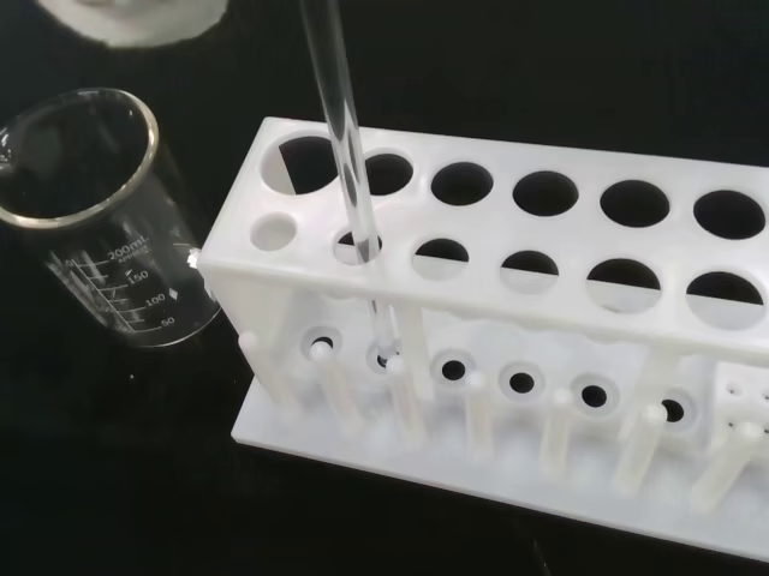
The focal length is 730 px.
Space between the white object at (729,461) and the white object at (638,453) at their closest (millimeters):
18 millimeters
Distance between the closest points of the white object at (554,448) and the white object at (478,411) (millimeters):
17 millimeters
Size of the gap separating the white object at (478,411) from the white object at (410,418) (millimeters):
17 millimeters
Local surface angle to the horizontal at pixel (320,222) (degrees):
1°
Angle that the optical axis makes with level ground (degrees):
56°
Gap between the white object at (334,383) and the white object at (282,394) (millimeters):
17 millimeters
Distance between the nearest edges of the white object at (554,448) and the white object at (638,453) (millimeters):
17 millimeters
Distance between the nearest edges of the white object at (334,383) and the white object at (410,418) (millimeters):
18 millimeters
